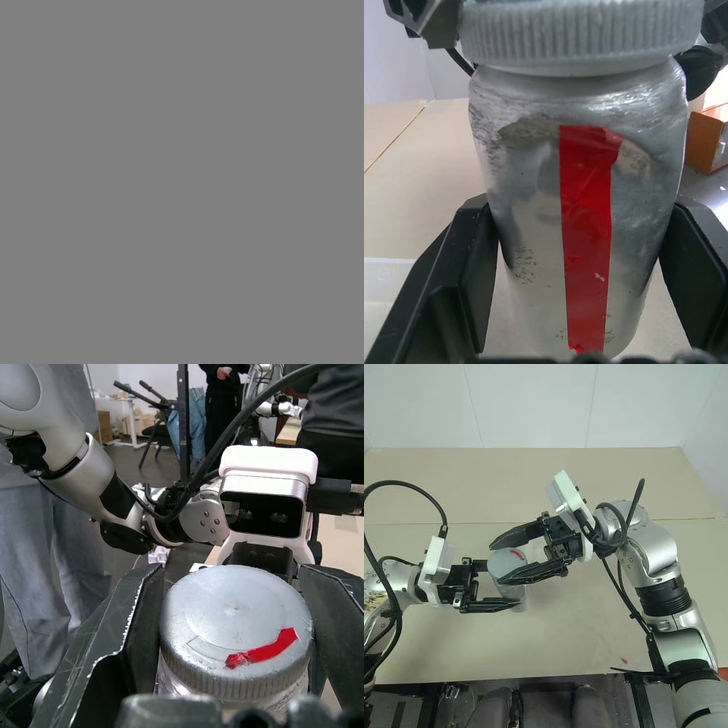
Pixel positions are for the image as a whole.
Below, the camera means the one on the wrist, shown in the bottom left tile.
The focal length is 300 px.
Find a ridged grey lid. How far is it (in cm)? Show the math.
Position in the image: (234, 629)
Edge pixels: (159, 627), (312, 645)
Span in pixels = sqrt((312 - 159)^2 + (645 - 627)^2) = 154 px
Actual span: about 4.1 cm
Depth = focal length * actual span / span in pixels = 300 * 4.1 / 154 = 8.0 cm
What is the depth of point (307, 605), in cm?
9.3
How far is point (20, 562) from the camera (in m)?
0.786
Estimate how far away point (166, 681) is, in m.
0.080
